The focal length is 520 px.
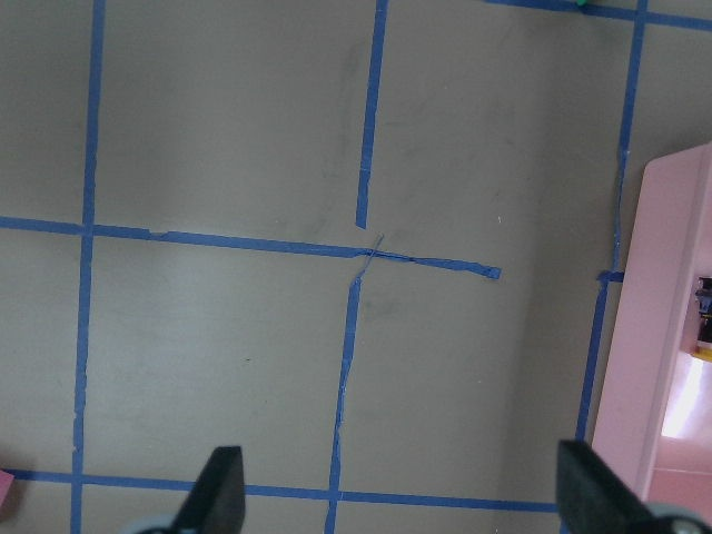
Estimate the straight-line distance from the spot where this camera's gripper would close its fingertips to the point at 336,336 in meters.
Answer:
0.325

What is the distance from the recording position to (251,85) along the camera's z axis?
0.451m

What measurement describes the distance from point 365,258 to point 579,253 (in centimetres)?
20.1

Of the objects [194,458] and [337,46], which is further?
[194,458]

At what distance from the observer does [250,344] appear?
0.480m

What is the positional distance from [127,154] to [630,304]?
47.1 cm

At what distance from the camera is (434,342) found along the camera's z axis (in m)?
0.489

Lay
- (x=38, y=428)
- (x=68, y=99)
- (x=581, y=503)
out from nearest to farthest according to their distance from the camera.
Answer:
(x=581, y=503)
(x=68, y=99)
(x=38, y=428)

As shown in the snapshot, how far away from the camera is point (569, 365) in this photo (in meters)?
0.499

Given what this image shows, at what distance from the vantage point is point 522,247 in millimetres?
482

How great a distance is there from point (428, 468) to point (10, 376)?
15.80 inches

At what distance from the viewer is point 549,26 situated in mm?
457

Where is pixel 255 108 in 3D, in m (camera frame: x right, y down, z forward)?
(-0.090, -0.141, 0.454)

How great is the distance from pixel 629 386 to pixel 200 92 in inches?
17.95

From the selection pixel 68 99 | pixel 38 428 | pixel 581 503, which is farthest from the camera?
pixel 38 428

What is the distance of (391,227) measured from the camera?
47.3 centimetres

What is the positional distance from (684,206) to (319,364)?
0.335 m

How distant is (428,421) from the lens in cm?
49.8

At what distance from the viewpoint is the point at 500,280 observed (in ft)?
1.591

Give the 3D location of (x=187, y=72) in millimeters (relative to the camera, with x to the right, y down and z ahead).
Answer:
(-147, -170, 447)

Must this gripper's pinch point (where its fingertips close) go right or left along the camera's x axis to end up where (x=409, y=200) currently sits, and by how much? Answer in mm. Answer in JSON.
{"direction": "right", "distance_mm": 36}

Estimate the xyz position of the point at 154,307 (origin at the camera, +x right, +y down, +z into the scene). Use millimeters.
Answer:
(-186, 36, 471)

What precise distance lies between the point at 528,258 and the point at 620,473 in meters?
0.204

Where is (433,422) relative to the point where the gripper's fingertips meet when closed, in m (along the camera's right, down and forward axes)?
(0.061, 0.091, 0.338)

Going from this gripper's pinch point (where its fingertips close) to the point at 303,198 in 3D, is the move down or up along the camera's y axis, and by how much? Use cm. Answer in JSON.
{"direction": "up", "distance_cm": 12.1}

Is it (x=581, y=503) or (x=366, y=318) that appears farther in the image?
(x=366, y=318)
